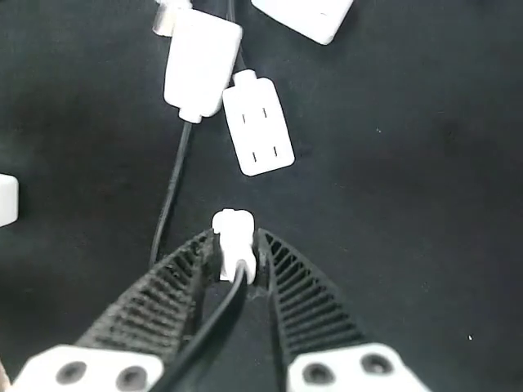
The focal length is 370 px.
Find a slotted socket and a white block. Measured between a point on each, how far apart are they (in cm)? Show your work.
Slotted socket: at (260, 135), depth ~ 20.9 cm
White block: at (200, 69), depth ~ 19.9 cm
Difference in the image plane ~ 4.7 cm
Depth difference = 20.9 - 19.9 = 1.0 cm
Straight-line distance = sqrt(difference in the image plane**2 + depth difference**2) = sqrt(4.7**2 + 1.0**2) = 4.8 cm
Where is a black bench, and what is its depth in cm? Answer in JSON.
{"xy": [409, 163], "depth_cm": 22.6}
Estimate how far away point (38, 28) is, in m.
0.211
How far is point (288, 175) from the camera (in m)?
0.228
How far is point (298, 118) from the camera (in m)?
0.220
